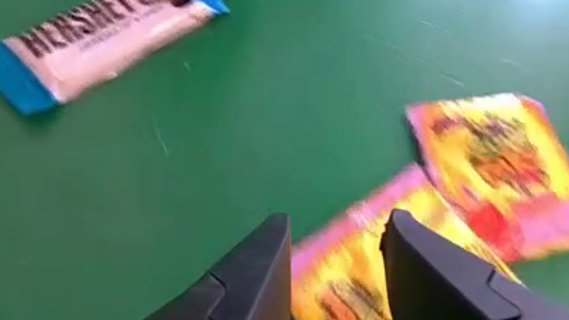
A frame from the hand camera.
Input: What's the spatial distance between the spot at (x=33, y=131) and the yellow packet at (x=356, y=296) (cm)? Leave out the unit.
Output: 12.6
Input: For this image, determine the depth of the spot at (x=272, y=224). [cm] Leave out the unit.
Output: 9.5
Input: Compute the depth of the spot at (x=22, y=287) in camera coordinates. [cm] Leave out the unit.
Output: 14.3
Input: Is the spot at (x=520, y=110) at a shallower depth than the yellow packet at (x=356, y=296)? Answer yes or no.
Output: No
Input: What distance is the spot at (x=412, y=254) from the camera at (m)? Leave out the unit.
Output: 0.083
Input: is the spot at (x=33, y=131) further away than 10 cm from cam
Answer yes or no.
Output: Yes
